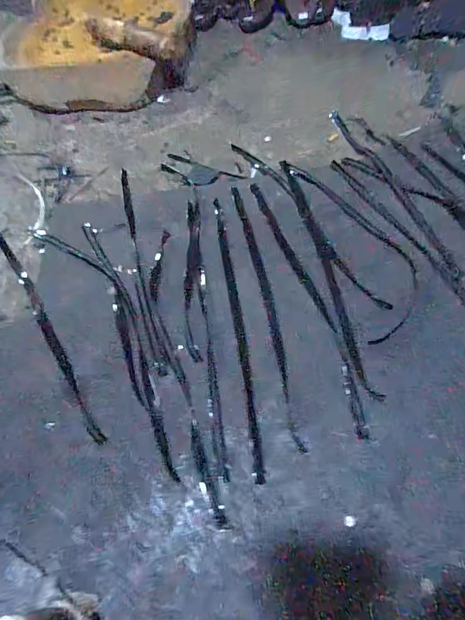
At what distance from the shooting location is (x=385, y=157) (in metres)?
0.749

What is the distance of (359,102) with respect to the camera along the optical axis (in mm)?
867

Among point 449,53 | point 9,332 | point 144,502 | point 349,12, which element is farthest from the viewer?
point 349,12

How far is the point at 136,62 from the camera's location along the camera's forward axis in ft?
2.988

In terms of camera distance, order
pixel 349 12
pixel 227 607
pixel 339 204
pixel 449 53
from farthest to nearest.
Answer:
pixel 349 12 > pixel 449 53 > pixel 339 204 > pixel 227 607

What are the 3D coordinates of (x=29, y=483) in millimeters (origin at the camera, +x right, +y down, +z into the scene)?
(-254, 217, 475)

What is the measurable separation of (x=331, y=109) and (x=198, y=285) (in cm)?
55.4

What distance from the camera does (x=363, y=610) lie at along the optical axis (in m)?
0.427

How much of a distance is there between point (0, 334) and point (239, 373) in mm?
375

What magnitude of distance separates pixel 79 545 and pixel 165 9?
4.036 feet

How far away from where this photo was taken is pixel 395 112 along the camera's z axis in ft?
2.713

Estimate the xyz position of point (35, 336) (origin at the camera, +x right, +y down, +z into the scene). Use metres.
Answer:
(-0.307, 0.041, 0.586)

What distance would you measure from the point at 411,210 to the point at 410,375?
30.7 cm

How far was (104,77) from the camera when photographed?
93.3 cm

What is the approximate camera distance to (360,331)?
577 millimetres

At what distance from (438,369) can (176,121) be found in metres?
0.755

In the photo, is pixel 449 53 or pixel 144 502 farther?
pixel 449 53

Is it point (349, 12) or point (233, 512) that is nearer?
point (233, 512)

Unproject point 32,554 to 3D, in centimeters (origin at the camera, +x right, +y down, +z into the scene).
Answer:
(-23.3, 28.4, 44.5)

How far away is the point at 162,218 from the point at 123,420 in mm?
377

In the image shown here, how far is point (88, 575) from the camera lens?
442 millimetres

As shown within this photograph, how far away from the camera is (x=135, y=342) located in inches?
22.75

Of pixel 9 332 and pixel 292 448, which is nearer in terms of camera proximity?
pixel 292 448
